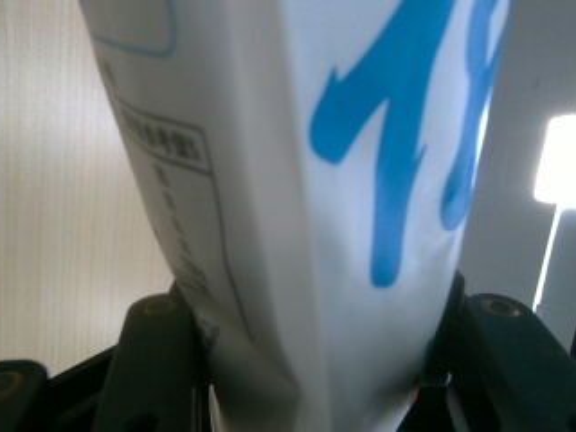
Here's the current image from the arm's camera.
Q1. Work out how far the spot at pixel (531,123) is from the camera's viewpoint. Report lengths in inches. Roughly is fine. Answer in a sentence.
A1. Seen from the camera, the spot at pixel (531,123) lies at a depth of 64 inches.

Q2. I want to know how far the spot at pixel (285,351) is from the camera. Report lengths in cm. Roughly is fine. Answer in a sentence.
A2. In this image, the depth of the spot at pixel (285,351) is roughly 6 centimeters.

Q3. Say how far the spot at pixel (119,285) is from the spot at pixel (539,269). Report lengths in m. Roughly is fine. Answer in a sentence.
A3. Measured in 3D, the distance from the spot at pixel (119,285) to the spot at pixel (539,269) is 1.86 meters.

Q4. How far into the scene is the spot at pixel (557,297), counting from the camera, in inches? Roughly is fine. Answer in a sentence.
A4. In camera coordinates, the spot at pixel (557,297) has a depth of 68 inches.

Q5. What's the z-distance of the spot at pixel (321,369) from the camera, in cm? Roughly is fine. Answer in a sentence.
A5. Measured from the camera, the spot at pixel (321,369) is 6 centimeters away.

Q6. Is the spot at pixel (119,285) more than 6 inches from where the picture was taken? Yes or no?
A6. yes

